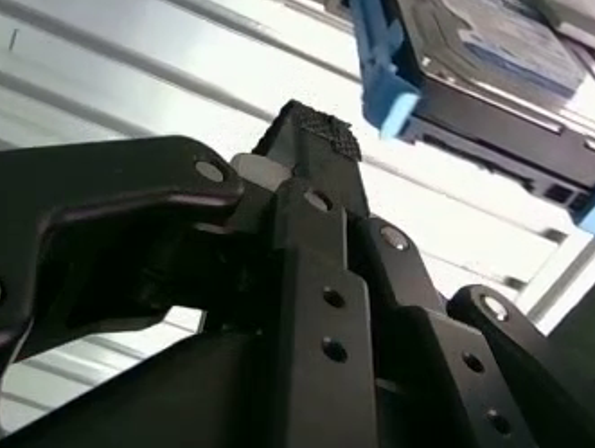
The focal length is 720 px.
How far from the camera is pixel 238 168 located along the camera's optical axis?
13.4 cm

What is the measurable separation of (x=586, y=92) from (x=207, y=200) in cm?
18.4

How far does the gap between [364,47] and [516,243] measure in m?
0.23

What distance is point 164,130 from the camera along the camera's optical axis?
1.243 ft

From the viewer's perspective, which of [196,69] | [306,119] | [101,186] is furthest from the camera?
[196,69]

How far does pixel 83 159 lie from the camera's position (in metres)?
0.10

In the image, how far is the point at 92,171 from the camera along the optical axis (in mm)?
99

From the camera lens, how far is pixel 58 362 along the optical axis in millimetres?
481

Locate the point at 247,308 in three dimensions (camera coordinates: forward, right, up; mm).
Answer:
(109, -8, -13)

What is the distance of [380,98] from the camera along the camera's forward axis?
19.7 centimetres

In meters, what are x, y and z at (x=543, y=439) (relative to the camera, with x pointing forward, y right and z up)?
(0.109, 0.036, -0.032)

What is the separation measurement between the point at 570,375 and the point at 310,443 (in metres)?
0.06

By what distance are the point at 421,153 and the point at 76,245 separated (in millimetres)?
312

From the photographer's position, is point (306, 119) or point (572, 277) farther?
point (572, 277)

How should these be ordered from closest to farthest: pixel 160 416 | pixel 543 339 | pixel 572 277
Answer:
pixel 160 416 → pixel 543 339 → pixel 572 277

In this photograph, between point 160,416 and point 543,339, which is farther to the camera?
point 543,339

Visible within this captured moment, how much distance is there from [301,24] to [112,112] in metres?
0.11

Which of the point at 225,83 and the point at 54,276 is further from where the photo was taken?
the point at 225,83

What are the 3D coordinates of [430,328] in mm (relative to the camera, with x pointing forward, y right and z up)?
(103, 19, -15)

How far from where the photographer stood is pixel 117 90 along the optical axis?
1.197 ft

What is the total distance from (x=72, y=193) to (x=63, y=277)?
13 mm

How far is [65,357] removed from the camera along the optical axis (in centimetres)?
47.8

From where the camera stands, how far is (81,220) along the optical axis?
0.09m
